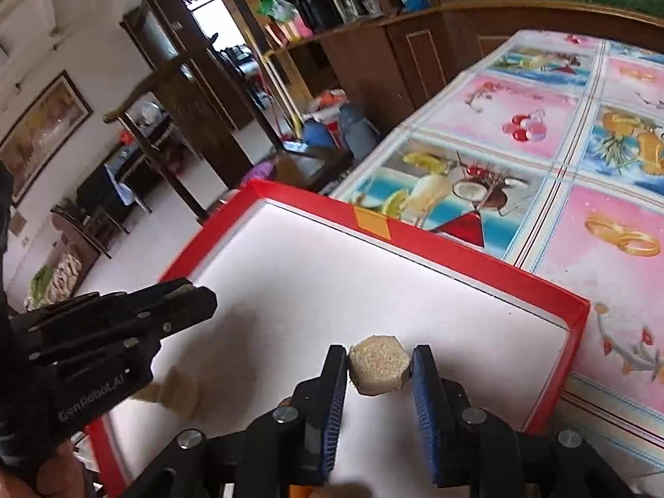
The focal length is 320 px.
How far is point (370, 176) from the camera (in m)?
0.245
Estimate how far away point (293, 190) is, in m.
0.218
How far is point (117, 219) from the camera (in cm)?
277.8
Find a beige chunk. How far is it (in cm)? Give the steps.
Pixel: (379, 360)
Edges: (374, 336), (385, 392)
Size in the image = √((385 - 374)² + (392 - 336)²) = 57 px
Real size ≈ 2.2 cm
Depth = focal length · real size / size in the image = 320 · 2.2 / 57 = 12.4 cm
